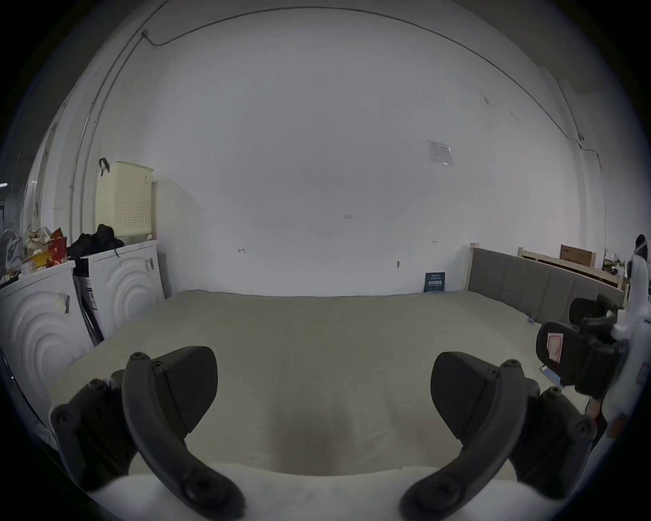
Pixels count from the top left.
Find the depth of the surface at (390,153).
Estimated at 104.9 centimetres.
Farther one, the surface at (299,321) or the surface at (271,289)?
The surface at (271,289) is more distant.
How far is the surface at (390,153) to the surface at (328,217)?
~58.0 centimetres
